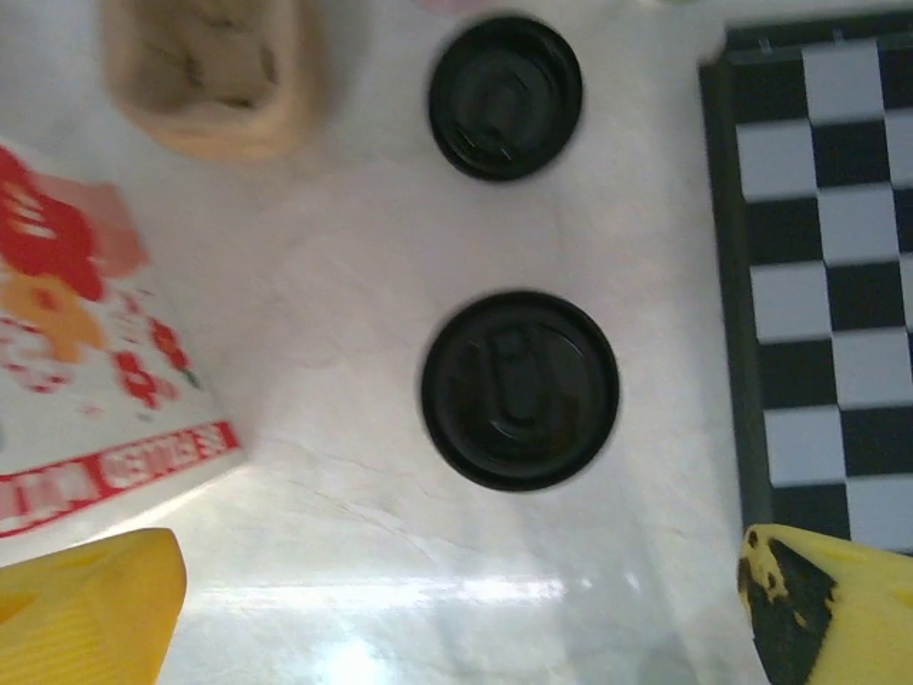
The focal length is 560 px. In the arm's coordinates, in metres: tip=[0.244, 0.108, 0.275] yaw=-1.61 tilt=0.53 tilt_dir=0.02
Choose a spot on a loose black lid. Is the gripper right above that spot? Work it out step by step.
Loose black lid: at (505, 96)
Where the gripper would land: (468, 453)
Error right in the picture: about 0.023 m
Error up in the picture: about 0.199 m
Picture right, in the arm's axes = (cos(yaw), sin(yaw)) = (cos(-1.61), sin(-1.61)) = (-0.039, -0.999)
Picture up, in the arm's axes = (-sin(yaw), cos(yaw)) = (0.999, -0.039)
Move = error right * picture right + error up * picture up = 0.023 * (-0.039, -0.999) + 0.199 * (0.999, -0.039) = (0.198, -0.031) m
New position = tip + move = (0.244, 0.108) + (0.198, -0.031) = (0.442, 0.077) m
Length of the move = sqrt(0.198^2 + (-0.031)^2) = 0.200 m
Lined up (within 0.02 m)? 0.200 >= 0.02, so no
